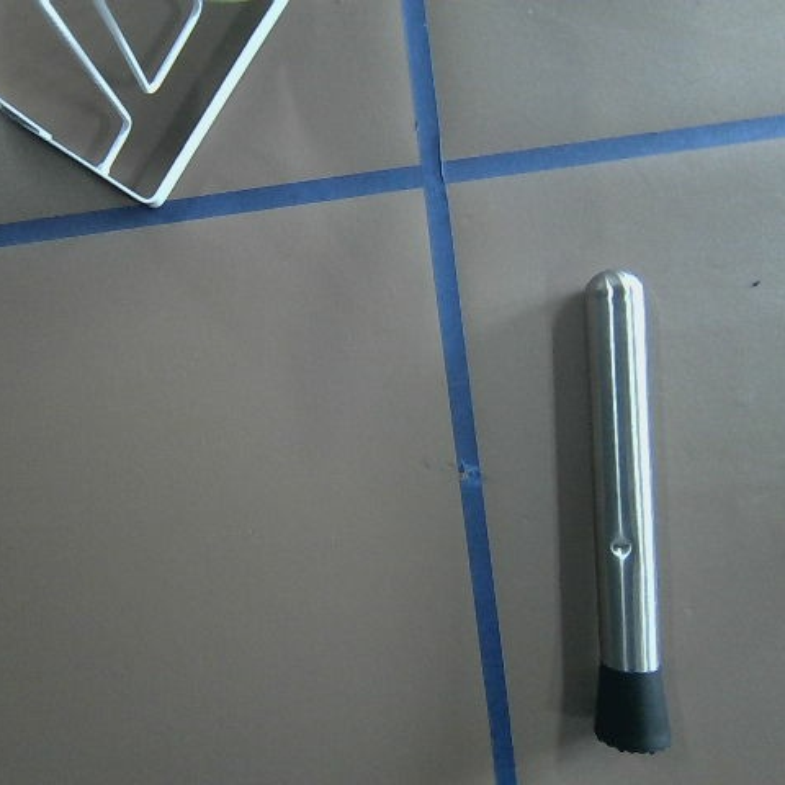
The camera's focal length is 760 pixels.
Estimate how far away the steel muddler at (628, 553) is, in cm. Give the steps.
Real size ≈ 20.7 cm
Endpoints: (623, 271), (632, 751)
Size in pixels = √((632 - 623)² + (751 - 271)²) = 480 px
Distance from the camera = focal length · real size / size in pixels = 760 · 20.7 / 480 = 32.8 cm
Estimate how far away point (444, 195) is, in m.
0.332
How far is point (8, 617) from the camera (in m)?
0.347
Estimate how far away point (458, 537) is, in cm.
34.4
